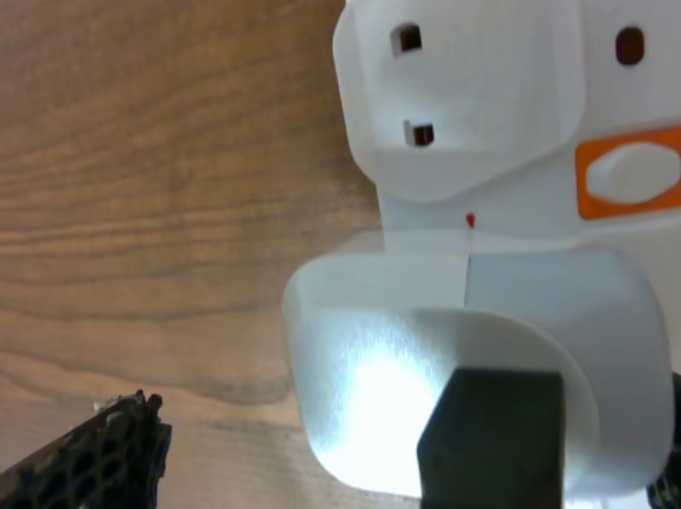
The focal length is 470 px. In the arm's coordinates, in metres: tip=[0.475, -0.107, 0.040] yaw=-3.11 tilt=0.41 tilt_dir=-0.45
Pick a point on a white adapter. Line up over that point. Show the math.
White adapter: at (523, 96)
Spot straight below the gripper: (370, 420)
Error right in the picture ≈ 0.024 m
Error up in the picture ≈ 0.064 m
Picture right, in the arm's axes = (cos(yaw), sin(yaw)) = (cos(-3.11), sin(-3.11)) = (-1.000, -0.032)
Picture up, in the arm's axes = (-sin(yaw), cos(yaw)) = (0.032, -1.000)
Move = error right * picture right + error up * picture up = 0.024 * (-1.000, -0.032) + 0.064 * (0.032, -1.000) = (-0.022, -0.065) m
New position = tip + move = (0.475, -0.107) + (-0.022, -0.065) = (0.453, -0.172) m
Length of the move = sqrt((-0.022)^2 + (-0.065)^2) = 0.069 m
Already lined up (within 0.02 m)? 0.069 >= 0.02, so no
